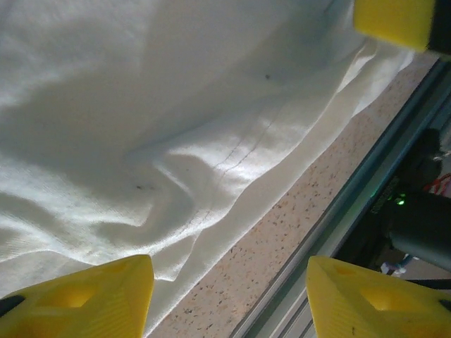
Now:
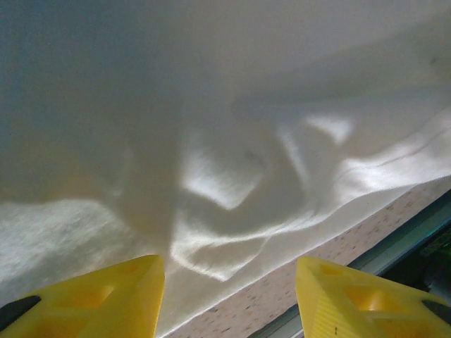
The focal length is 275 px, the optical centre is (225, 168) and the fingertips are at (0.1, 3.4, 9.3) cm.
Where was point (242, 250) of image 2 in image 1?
[175, 252]
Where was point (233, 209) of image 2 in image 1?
[143, 225]
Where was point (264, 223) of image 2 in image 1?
[170, 228]
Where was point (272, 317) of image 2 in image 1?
[249, 305]
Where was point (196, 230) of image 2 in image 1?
[121, 247]
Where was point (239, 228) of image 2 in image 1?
[154, 237]
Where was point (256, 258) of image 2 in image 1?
[192, 255]
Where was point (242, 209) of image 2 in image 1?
[150, 223]
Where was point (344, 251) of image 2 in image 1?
[290, 232]
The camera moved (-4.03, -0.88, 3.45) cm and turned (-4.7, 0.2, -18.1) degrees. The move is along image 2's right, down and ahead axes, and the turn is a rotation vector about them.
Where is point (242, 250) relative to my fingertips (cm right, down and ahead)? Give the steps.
In image 1: (175, 252)
Lens distortion: small
With the camera's turn undone = (175, 252) rotated by (4.7, -0.2, 18.1) degrees = (155, 209)
Shift in x = 155 - 242 = -87 px
Pixels from centre = 155 - 225 = -70 px
Depth = (focal length * move right - pixels from centre * move ahead) / shift = (275 * (-4.03) - (-70) * 3.45) / (-87) = (-1108.25 - (-241.5)) / (-87) = -866.75 / (-87) = 10.0 cm
Right of the camera = (x - centre x) * depth / focal length = (242 - 225) * 10.0 / 275 = 0.6 cm
Down from the camera = (y - centre y) * depth / focal length = (250 - 168) * 10.0 / 275 = 3.0 cm
From the fingertips = (right, down, depth) - fingertips = (0.6, 3.0, 10.0) - (0.1, 3.4, 9.3) = (0.5, -0.4, 0.7) cm
If I closed now, would that point be between the fingertips? maybe
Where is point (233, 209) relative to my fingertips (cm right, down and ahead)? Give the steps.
In image 1: (143, 225)
Lens distortion: small
With the camera's turn undone = (143, 225) rotated by (4.7, -0.2, 18.1) degrees = (133, 174)
Shift in x = 133 - 233 = -100 px
Pixels from centre = 133 - 225 = -92 px
Depth = (focal length * move right - pixels from centre * move ahead) / shift = (275 * (-4.03) - (-92) * 3.45) / (-100) = (-1108.25 - (-317.4)) / (-100) = -790.85 / (-100) = 7.9 cm
Right of the camera = (x - centre x) * depth / focal length = (233 - 225) * 7.9 / 275 = 0.2 cm
Down from the camera = (y - centre y) * depth / focal length = (209 - 168) * 7.9 / 275 = 1.2 cm
From the fingertips = (right, down, depth) - fingertips = (0.2, 1.2, 7.9) - (0.1, 3.4, 9.3) = (0.1, -2.2, -1.4) cm
If I closed now, would that point be between the fingertips? no
